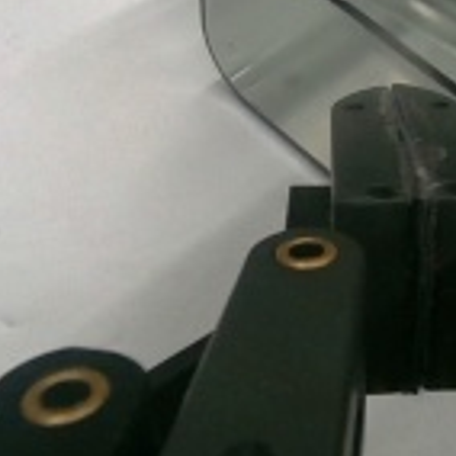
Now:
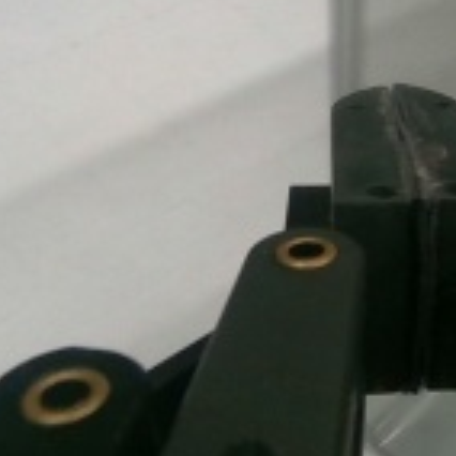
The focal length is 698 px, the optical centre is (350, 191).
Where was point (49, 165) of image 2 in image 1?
out of view
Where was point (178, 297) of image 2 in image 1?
out of view
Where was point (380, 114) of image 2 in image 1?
on the gripper
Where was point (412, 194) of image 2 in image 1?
on the gripper
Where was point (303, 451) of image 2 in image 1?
on the gripper
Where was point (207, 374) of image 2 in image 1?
on the gripper
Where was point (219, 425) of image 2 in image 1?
on the gripper
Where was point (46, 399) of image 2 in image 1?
on the gripper
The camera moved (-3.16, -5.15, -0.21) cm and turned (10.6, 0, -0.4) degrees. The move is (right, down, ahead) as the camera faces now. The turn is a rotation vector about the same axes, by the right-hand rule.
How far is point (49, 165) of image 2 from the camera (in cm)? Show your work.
Same point in image 1: out of view, so can't triangulate
Depth ~ 19.8 cm
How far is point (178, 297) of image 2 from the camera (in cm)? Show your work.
Same point in image 1: out of view, so can't triangulate
Depth ~ 17.6 cm
